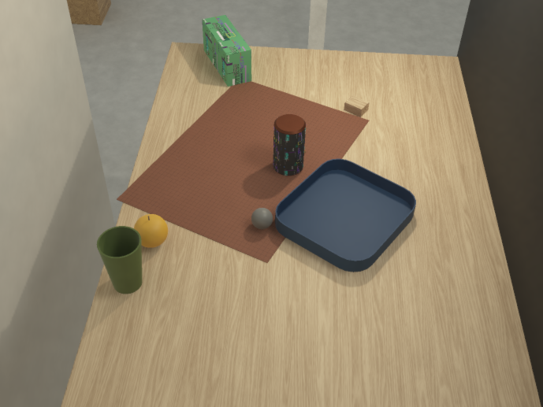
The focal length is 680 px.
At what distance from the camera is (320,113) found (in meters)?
1.631

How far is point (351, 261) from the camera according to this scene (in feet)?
4.150

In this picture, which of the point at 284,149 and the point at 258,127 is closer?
the point at 284,149

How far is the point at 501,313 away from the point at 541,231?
17.8 cm

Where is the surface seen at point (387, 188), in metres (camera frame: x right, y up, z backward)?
(0.244, 0.032, -1.434)

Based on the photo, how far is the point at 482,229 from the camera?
1.371m

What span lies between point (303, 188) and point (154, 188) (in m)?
0.312

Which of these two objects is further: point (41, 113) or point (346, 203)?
point (41, 113)

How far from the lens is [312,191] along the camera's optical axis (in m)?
1.435

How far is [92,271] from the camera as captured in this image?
7.055 ft

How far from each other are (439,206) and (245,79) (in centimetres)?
59.8

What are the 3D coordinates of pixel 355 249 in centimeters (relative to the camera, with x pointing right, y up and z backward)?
(16.3, -9.0, -132.0)

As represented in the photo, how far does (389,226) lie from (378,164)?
0.628 feet

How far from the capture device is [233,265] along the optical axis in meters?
1.294

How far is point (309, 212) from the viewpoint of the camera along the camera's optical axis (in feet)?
4.566

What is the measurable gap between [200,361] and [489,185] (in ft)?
2.393

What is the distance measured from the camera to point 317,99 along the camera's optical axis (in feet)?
5.493

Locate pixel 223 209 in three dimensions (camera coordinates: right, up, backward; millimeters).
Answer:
(-98, -13, -1397)

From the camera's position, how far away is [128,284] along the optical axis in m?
1.221

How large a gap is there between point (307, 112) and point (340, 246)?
1.421 feet
